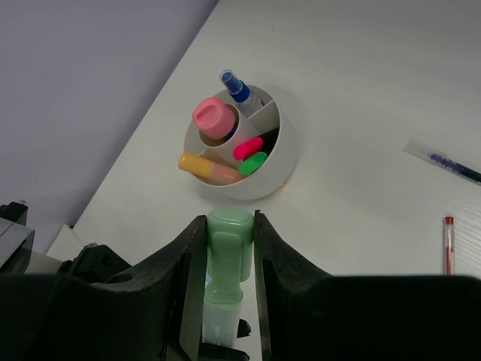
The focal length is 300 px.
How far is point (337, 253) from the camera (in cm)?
36.8
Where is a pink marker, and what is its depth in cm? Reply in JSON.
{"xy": [213, 116], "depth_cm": 33.4}
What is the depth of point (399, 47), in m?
0.415
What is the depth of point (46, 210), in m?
0.609
